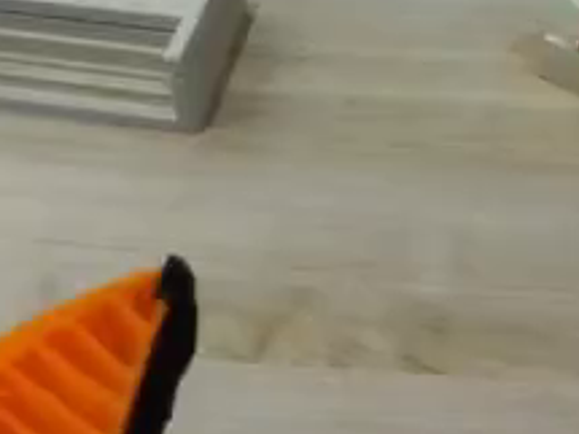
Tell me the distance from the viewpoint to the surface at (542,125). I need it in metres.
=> about 0.548 m
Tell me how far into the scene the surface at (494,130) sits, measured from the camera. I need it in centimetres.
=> about 54.8 cm
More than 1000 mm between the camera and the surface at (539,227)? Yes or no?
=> no
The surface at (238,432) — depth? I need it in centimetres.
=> about 44.3 cm
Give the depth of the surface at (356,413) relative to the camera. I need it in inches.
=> about 17.4 in
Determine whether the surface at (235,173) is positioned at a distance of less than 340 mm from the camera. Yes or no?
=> no
